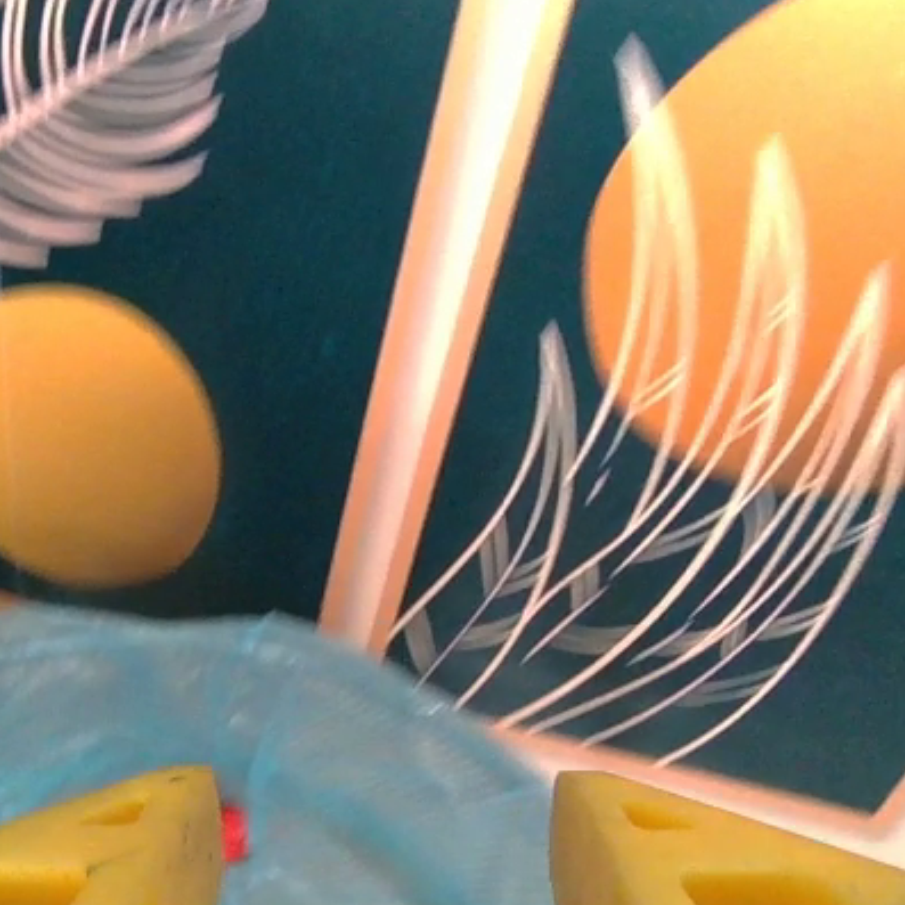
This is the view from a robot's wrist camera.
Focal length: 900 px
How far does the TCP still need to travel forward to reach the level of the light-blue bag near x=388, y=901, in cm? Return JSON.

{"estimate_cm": 14.3}

